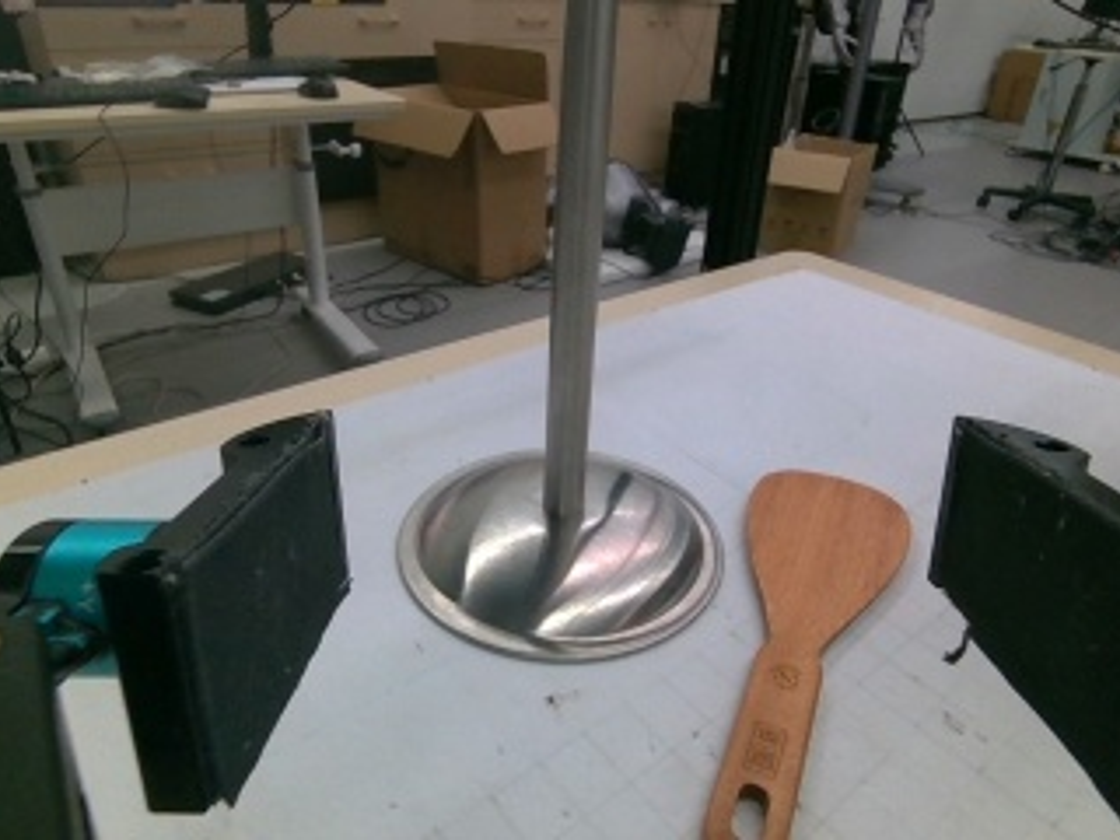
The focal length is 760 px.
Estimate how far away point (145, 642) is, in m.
0.065
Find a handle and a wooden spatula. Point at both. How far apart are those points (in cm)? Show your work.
Handle: at (768, 750), depth ≈ 25.0 cm
Wooden spatula: at (827, 530), depth ≈ 35.4 cm
Gap across the image ≈ 8.0 cm
Depth gap = 35.4 - 25.0 = 10.4 cm
Distance = √(gap across the image² + depth gap²) = √(8.0² + 10.4²) = 13.1 cm
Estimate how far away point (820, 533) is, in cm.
35.2
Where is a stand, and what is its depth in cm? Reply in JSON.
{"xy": [1034, 197], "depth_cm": 305.3}
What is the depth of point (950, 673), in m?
0.293
